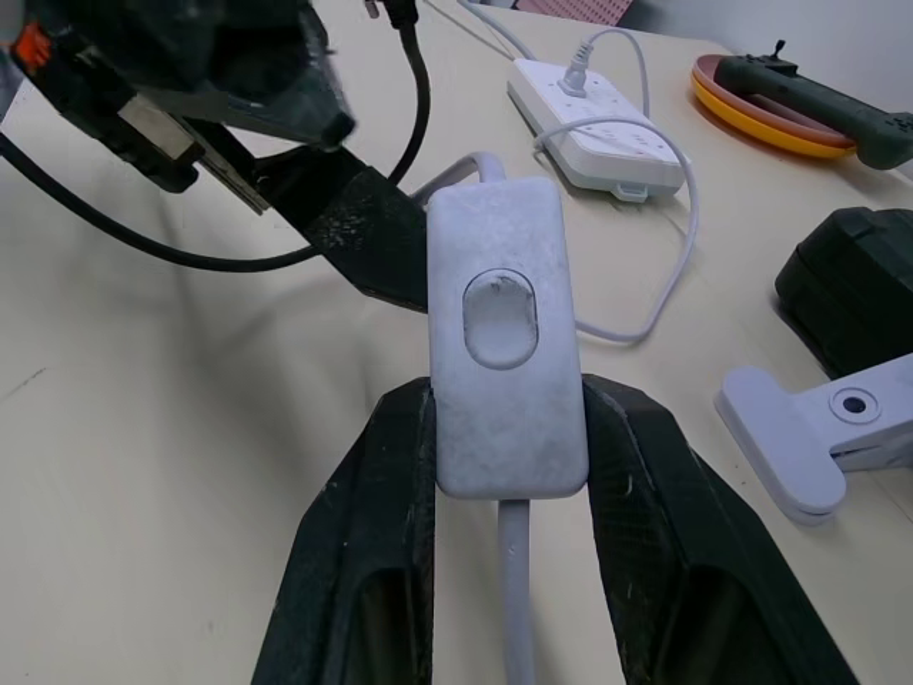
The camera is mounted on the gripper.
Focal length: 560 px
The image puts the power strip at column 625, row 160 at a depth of 36.2 cm.
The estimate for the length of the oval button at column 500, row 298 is 1.7 cm.
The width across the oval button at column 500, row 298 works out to 1.2 cm.
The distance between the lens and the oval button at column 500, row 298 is 9.4 cm.
